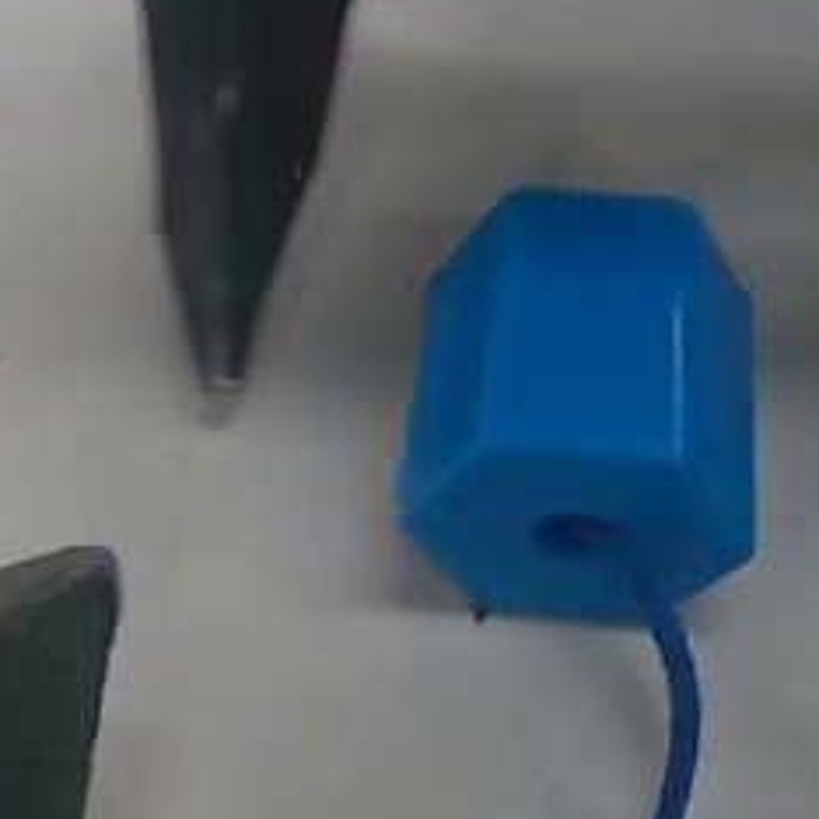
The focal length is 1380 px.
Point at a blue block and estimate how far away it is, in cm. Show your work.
Location: (589, 344)
Edges: (577, 194), (577, 617)
Size in the image = 617 - 194 = 423 px
Actual size ≈ 3.9 cm
Distance from the camera = focal length × actual size / size in the image = 1380 × 3.9 / 423 = 12.7 cm
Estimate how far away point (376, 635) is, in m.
0.130
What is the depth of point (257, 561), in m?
0.134
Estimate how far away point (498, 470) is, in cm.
11.3
